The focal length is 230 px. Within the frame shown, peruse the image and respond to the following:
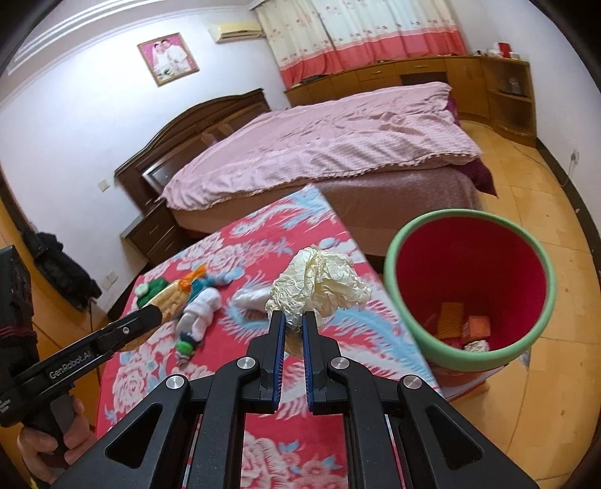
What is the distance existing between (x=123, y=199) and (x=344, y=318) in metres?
2.125

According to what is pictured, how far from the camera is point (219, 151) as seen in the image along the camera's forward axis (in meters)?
1.750

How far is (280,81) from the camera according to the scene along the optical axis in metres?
2.722

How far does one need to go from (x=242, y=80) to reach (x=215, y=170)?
6.408ft

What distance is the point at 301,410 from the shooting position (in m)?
0.182

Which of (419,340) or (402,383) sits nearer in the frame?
(402,383)

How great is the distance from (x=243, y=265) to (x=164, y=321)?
0.228 metres

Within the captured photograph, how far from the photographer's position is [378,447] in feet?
0.134

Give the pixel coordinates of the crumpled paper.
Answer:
(319,282)

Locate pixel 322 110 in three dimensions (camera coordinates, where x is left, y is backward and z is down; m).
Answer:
(-0.226, -1.656, -1.234)

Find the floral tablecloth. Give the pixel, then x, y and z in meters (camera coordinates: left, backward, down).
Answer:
(263,233), at (0.061, -0.440, -0.046)

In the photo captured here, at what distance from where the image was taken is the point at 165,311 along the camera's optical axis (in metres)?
0.172

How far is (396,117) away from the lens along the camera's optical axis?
2.543 ft

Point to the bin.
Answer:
(466, 215)

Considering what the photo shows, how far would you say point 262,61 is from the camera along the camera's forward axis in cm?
240.0

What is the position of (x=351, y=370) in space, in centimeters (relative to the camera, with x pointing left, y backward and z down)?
(-1.9, -7.3, 3.9)

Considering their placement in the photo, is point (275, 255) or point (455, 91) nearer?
point (275, 255)

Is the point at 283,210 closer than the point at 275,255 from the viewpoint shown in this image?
No

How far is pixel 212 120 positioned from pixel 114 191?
4.120 ft

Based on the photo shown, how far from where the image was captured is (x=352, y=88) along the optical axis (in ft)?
7.601
